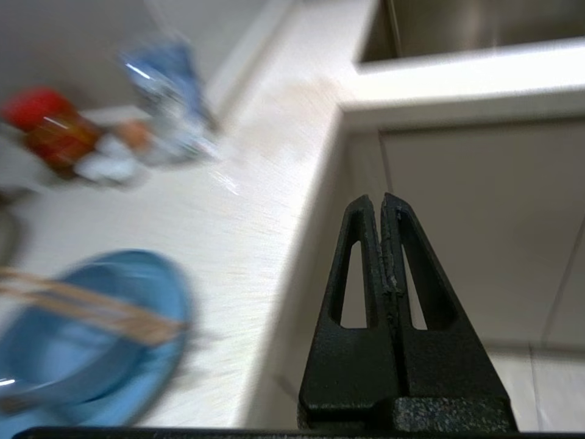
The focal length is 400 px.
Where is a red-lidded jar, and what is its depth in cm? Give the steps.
Location: (61, 135)
Endpoints: (29, 149), (71, 105)
Size in the image = √((71 - 29)² + (149 - 105)²) = 61 px
Physical size ≈ 8.4 cm
Distance = focal length × physical size / size in the image = 400 × 8.4 / 61 = 55.1 cm
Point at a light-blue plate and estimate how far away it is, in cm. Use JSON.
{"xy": [112, 410], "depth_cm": 30.4}
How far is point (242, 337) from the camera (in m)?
0.348
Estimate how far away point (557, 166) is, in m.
0.583
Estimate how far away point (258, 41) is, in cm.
67.6
